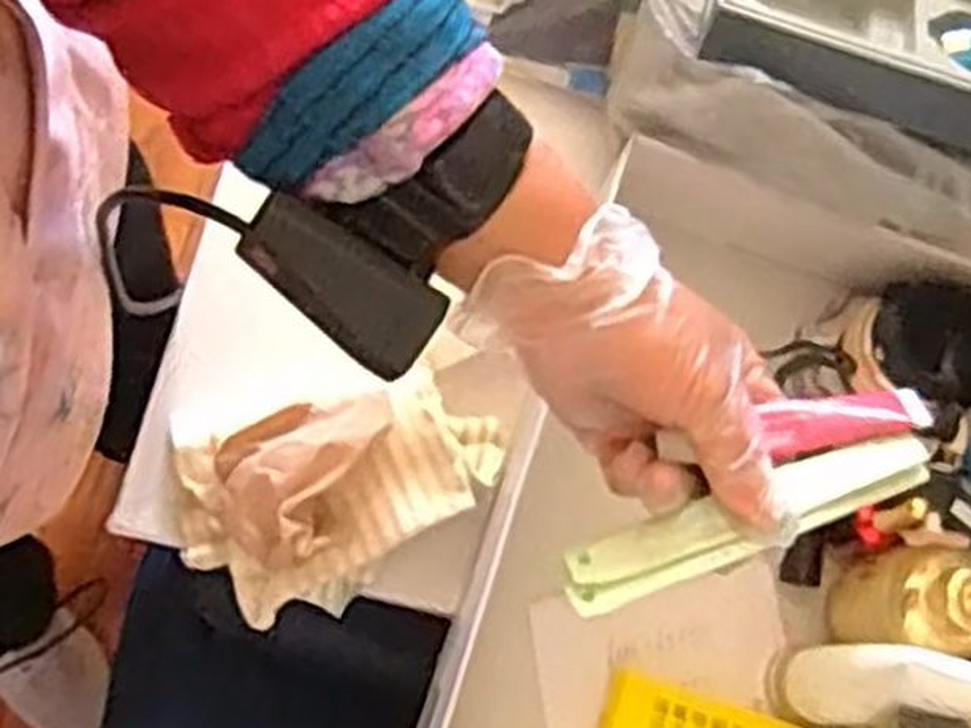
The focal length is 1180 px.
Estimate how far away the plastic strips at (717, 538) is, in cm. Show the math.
Opposite edges: (564, 592), (932, 448)
True size ≈ 13.7 cm
Size in the image = √((932 − 564)² + (592 − 448)²) = 395 px
Depth = focal length × true size ÷ size in the image = 1180 × 13.7 ÷ 395 = 40.9 cm
